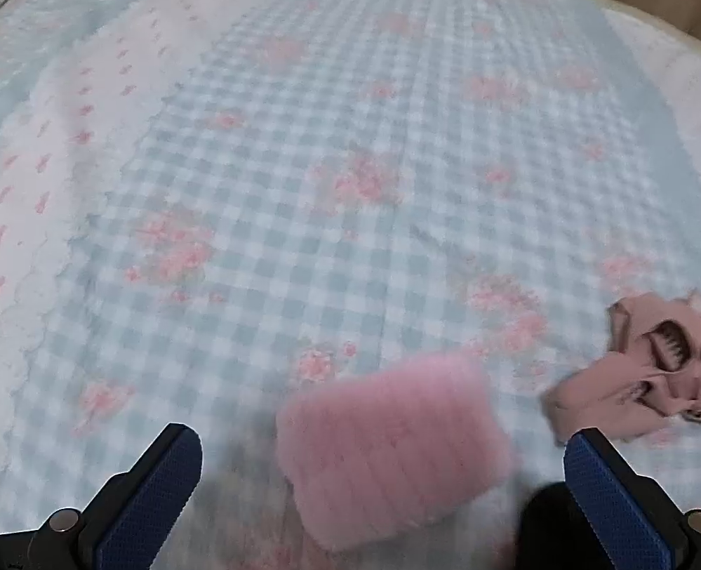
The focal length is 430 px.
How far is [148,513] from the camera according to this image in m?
0.078

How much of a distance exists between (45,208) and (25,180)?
0.142 ft

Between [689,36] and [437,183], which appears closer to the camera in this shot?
[437,183]

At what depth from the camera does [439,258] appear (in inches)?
8.05

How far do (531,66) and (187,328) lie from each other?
34.0 cm

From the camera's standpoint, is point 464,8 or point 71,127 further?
point 464,8

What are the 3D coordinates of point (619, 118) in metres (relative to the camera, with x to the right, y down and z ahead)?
(0.224, -0.146, 0.298)

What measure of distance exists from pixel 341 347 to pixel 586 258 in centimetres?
14.5

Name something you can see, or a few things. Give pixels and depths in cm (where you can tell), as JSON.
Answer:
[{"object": "fluffy pale pink roll", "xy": [392, 448]}, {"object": "crumpled dusty-pink cloth", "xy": [651, 382], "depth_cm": 14.4}, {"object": "bed", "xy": [257, 171], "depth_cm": 22.9}]

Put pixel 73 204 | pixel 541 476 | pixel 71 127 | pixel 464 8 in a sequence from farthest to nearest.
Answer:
pixel 464 8 > pixel 71 127 > pixel 73 204 > pixel 541 476

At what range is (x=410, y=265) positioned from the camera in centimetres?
20.1

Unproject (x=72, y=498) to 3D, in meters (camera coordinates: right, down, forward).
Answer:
(-0.116, 0.084, 0.134)

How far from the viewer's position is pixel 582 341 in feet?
0.611

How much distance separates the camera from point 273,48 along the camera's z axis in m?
0.304

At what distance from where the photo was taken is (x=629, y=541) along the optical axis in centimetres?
6.3

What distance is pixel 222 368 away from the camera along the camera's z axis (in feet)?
0.556

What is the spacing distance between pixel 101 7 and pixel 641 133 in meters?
0.596

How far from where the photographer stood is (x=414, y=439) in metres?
0.123
